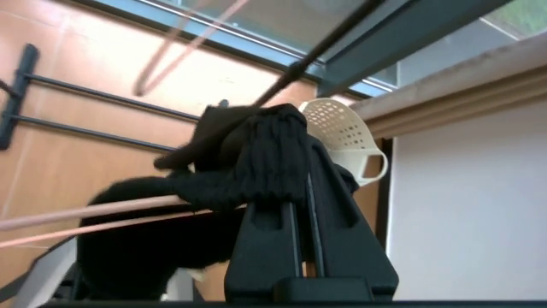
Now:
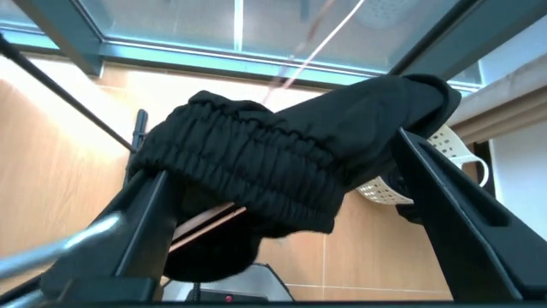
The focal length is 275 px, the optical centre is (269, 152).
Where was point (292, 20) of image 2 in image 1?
out of view
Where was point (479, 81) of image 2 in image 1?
[395, 82]
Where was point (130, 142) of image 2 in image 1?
[9, 82]
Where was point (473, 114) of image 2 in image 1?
[384, 112]
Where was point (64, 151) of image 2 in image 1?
out of view
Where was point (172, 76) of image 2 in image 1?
[78, 12]
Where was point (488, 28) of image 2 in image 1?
[408, 34]
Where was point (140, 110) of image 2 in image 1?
[29, 45]
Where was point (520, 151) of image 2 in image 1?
[415, 150]
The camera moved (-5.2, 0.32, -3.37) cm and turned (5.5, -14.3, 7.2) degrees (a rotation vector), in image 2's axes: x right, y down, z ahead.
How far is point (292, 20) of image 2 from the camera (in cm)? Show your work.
In image 1: out of view, so can't triangulate
Depth: about 107.6 cm
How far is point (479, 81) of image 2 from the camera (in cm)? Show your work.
In image 1: (395, 82)
Lens distortion: small
Without the rotation = (395, 82) rotated by (-5.5, 14.3, -7.2) degrees = (476, 79)
Shift in x = 476 - 479 = -3 px, too small to triangulate
Depth: about 131.9 cm
